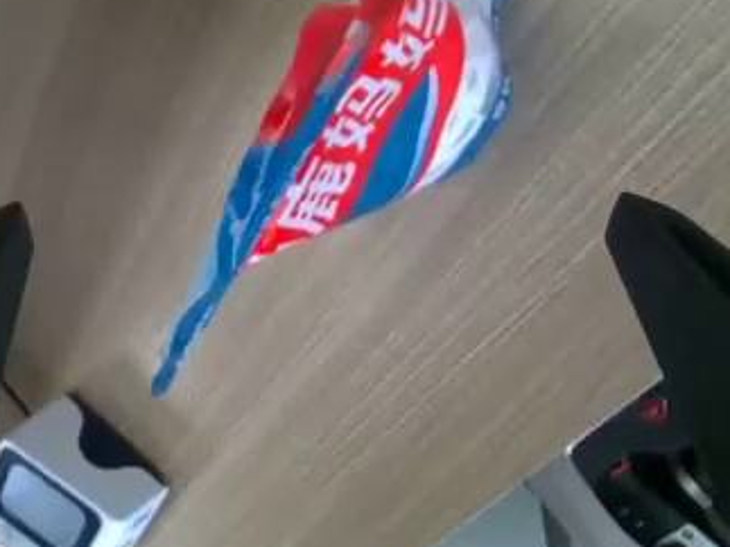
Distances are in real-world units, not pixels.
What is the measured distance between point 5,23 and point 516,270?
0.343m

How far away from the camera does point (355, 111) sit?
0.232 m

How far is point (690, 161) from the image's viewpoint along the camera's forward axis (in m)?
0.318

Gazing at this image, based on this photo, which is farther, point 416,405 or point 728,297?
point 416,405

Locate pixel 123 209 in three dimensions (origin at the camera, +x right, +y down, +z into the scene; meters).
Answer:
(-0.152, -0.041, 0.450)

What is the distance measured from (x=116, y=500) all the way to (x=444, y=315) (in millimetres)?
271

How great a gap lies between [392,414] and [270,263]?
109mm

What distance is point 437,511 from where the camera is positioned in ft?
1.425

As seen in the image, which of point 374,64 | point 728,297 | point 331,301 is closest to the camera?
point 728,297

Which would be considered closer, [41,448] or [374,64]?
[374,64]

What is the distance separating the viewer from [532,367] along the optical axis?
37.9cm

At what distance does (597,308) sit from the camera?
1.165 ft

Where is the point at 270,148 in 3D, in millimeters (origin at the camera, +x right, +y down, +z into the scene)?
(-26, -35, 202)

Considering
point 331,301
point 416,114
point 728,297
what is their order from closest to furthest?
1. point 728,297
2. point 416,114
3. point 331,301

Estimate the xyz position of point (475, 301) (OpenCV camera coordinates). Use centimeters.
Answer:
(5.3, 1.4, 37.7)

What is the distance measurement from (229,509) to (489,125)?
0.326m

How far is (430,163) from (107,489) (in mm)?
334

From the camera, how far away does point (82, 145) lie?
1.465 ft

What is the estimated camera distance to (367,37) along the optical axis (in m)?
0.214

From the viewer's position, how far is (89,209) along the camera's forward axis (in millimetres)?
463

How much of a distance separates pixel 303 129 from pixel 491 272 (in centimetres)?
18.4

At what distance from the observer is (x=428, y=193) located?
36.5cm

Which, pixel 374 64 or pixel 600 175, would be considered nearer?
pixel 374 64
